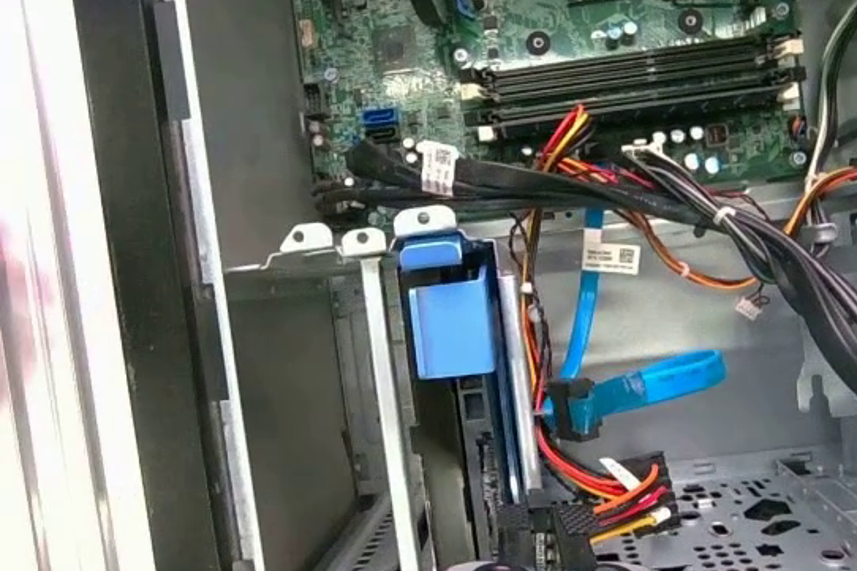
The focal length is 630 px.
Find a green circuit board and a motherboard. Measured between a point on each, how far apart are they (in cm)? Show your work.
Green circuit board: at (370, 56), depth ≈ 31.4 cm
Motherboard: at (459, 26), depth ≈ 31.1 cm
Offset in the image plane ≈ 4.7 cm
Depth offset = 31.4 − 31.1 = 0.3 cm
Straight-line distance = √(offset in the image plane² + depth offset²) = √(4.7² + 0.3²) = 4.7 cm
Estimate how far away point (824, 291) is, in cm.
21.9
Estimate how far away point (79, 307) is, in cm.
34.6
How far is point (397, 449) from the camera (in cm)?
18.0
